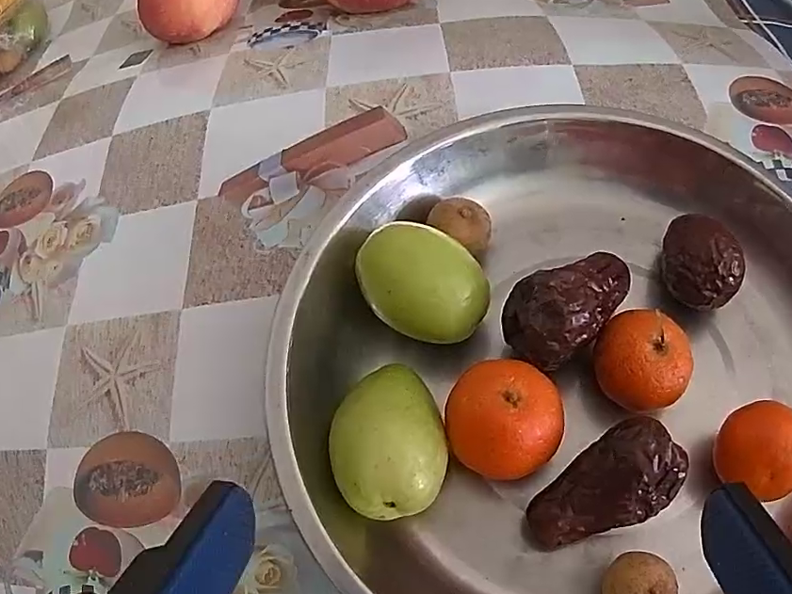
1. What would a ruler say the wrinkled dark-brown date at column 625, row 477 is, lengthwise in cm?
5 cm
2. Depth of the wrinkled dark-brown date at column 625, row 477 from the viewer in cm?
17 cm
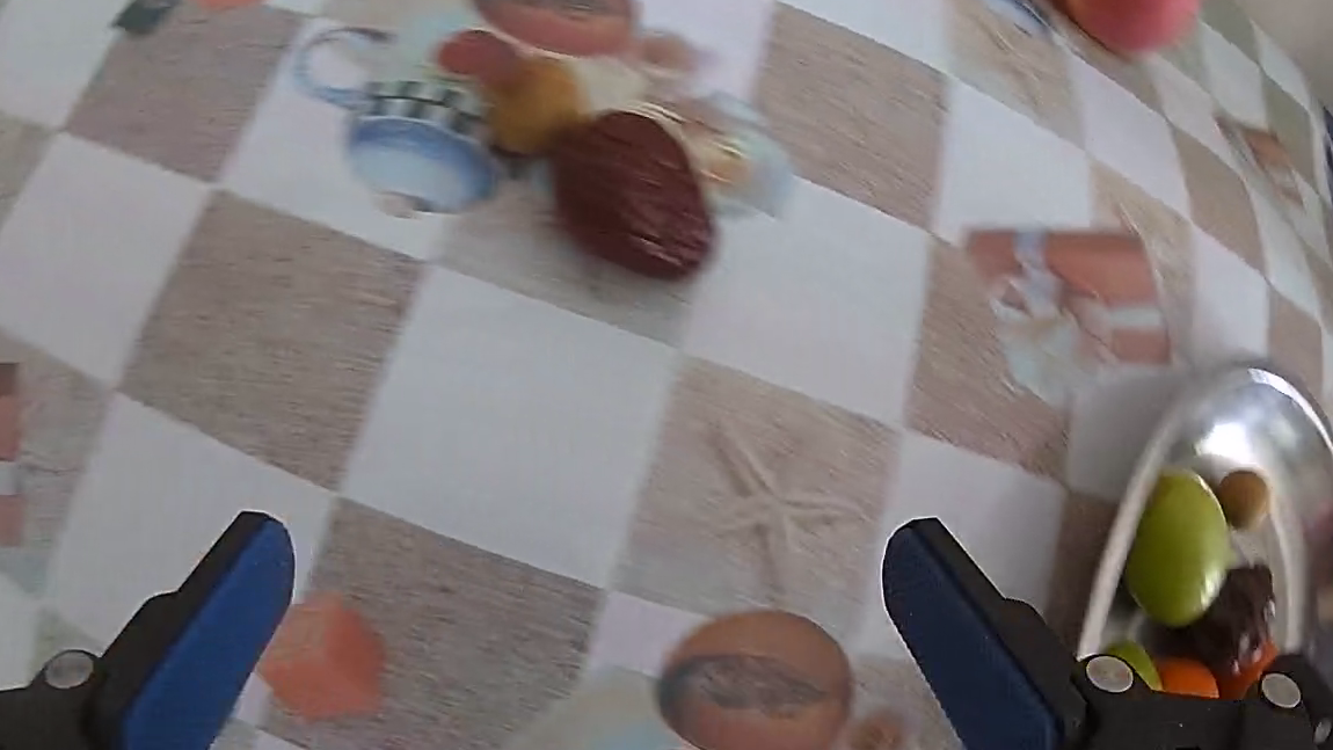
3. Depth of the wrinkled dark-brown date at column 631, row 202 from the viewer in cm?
16 cm
